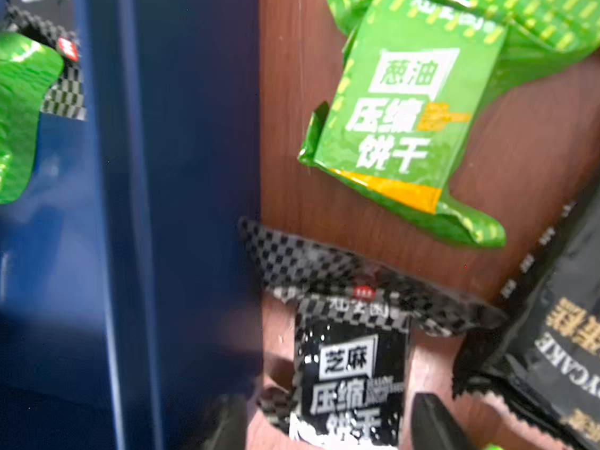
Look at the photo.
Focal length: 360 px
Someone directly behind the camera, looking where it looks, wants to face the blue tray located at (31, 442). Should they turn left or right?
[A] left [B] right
A
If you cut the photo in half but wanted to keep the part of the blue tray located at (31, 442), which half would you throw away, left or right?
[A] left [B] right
B
